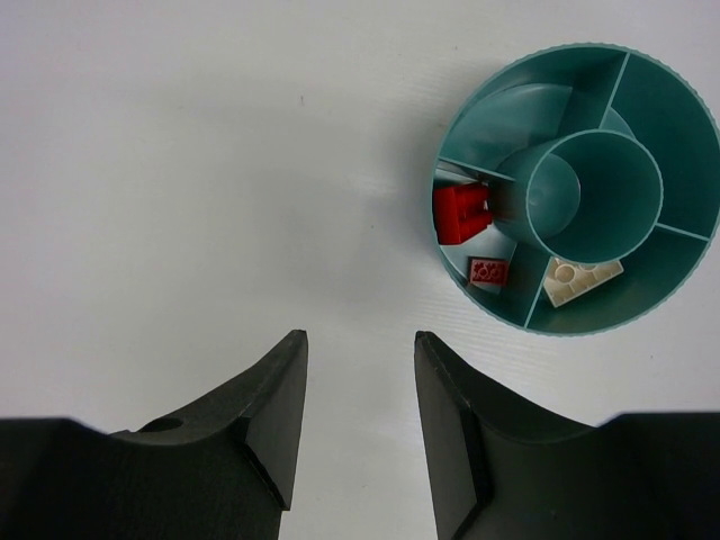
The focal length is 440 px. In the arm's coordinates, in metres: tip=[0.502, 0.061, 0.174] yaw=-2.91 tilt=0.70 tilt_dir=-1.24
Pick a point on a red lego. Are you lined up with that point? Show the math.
Red lego: at (461, 213)
Spot straight below the gripper: (382, 264)
Offset right in the picture ≈ 0.047 m
Offset up in the picture ≈ 0.040 m
Picture right, in the arm's axes = (cos(yaw), sin(yaw)) = (cos(-2.91), sin(-2.91)) = (-0.973, -0.230)
Picture up, in the arm's axes = (-sin(yaw), cos(yaw)) = (0.230, -0.973)
Move = offset right × picture right + offset up × picture up = 0.047 × (-0.973, -0.230) + 0.040 × (0.230, -0.973) = (-0.037, -0.050) m
Target = tip + move = (0.502, 0.061) + (-0.037, -0.050) = (0.465, 0.011) m
Distance to move = √((-0.037)² + (-0.050)²) = 0.062 m
Lined up (within 0.02 m)? 0.062 ≥ 0.02, so no
